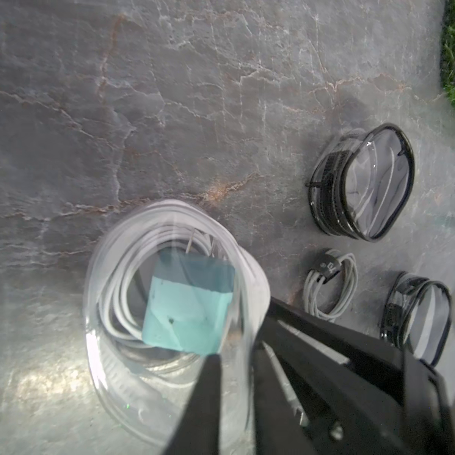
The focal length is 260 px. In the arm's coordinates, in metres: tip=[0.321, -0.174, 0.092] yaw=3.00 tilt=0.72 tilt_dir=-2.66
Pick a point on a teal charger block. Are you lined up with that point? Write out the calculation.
Teal charger block: at (198, 327)
Spot straight below the gripper: (196, 338)
Offset right in the picture ~ 0.001 m
Offset up in the picture ~ 0.004 m
Picture right, in the arm's axes = (cos(yaw), sin(yaw)) = (cos(3.00), sin(3.00)) = (-0.990, 0.141)
Picture up, in the arm's axes = (-sin(yaw), cos(yaw)) = (-0.141, -0.990)
Move = offset right * picture right + offset up * picture up = 0.001 * (-0.990, 0.141) + 0.004 * (-0.141, -0.990) = (-0.002, -0.004) m
Target = tip + move = (0.321, -0.174) + (-0.002, -0.004) = (0.319, -0.178) m
Length of the move = sqrt((-0.002)**2 + (-0.004)**2) = 0.004 m
Lined up (within 0.02 m)? 0.004 < 0.02, so yes
